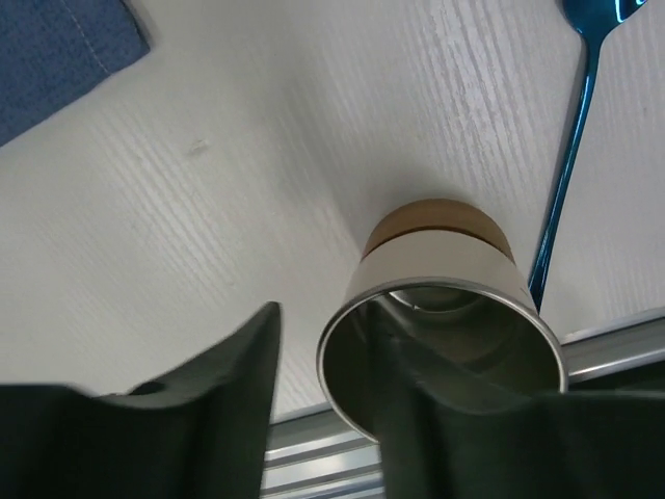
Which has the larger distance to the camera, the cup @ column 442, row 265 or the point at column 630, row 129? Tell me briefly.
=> The point at column 630, row 129, by depth.
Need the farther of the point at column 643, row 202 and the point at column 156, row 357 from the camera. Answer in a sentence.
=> The point at column 156, row 357 sits farther back.
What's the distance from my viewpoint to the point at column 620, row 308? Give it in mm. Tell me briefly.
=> 213 mm or so.
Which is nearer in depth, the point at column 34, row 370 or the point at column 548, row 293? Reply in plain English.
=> The point at column 548, row 293, by the look of it.
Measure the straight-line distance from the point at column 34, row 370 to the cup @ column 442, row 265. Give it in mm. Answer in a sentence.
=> My estimate is 269 mm.
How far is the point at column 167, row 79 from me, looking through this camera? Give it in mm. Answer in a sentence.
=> It's about 167 mm away.
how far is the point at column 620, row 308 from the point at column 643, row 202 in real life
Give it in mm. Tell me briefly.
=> 61 mm
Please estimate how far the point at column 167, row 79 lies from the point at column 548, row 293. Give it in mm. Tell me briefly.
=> ~208 mm
